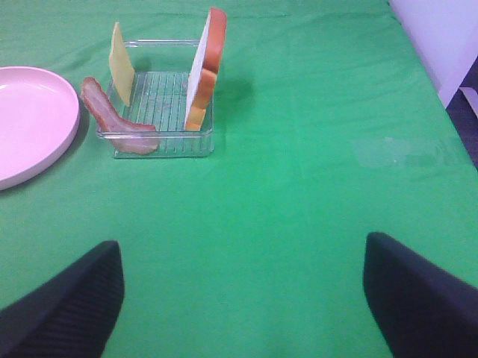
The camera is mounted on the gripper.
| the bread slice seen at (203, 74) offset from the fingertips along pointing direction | 12.9 inches |
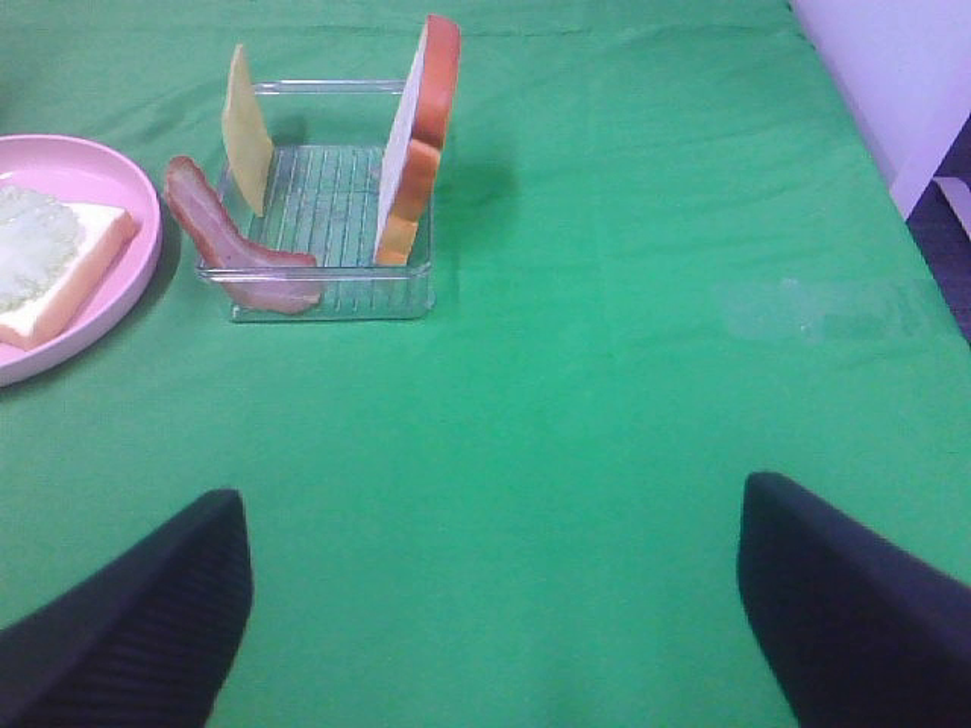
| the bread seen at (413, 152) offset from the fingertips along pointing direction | 12.9 inches |
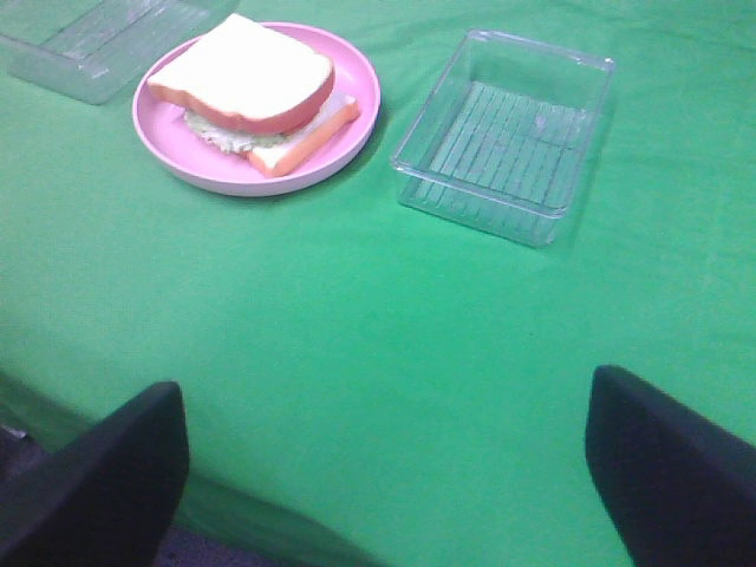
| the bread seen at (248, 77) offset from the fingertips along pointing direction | 15.9 inches |
